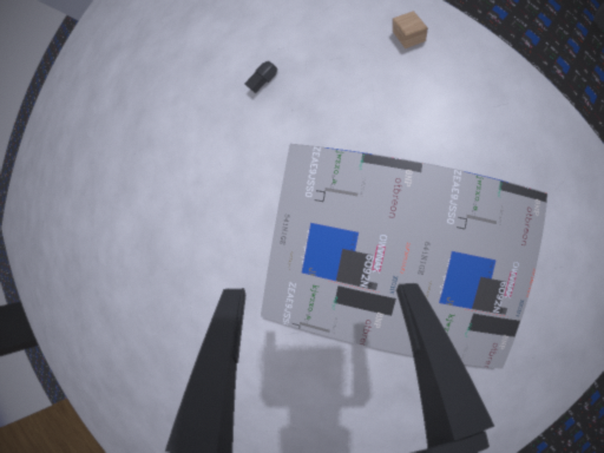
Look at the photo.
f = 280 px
> how far is the cube near x=409, y=30 off the gripper centerline, left or right, in centimeters?
right by 9.1
> Along the direction of approach, how far does the book near x=396, y=237 lie ahead of the tips, in centimeters? Just the number.
8.7
> How far past the fingertips, in the pointing direction, is the plug near x=261, y=76, in centimeters? Just the number.
21.5
